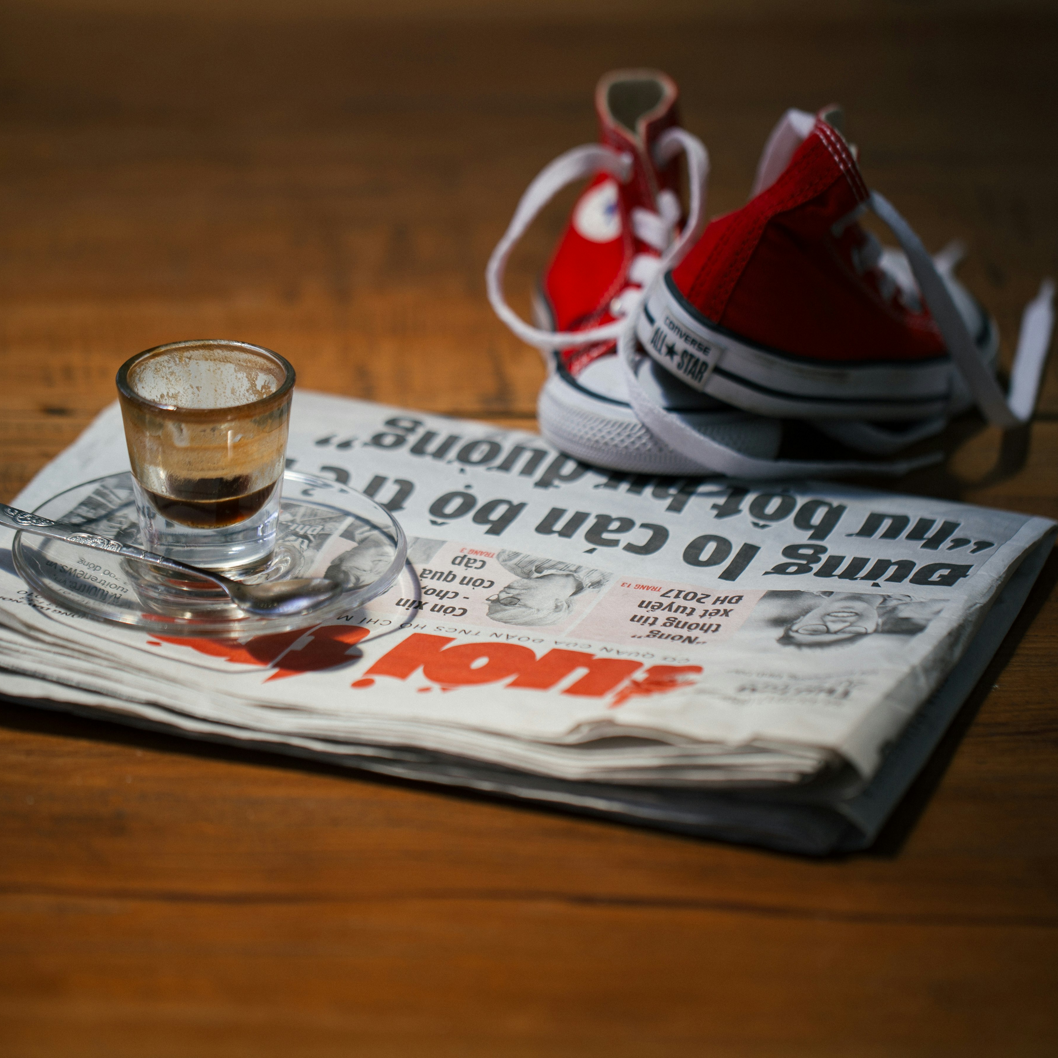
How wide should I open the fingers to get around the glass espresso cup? 4.1 centimetres
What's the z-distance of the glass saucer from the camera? 46.7 centimetres
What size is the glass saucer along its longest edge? 10.2 centimetres
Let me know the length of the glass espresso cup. 5.9 centimetres
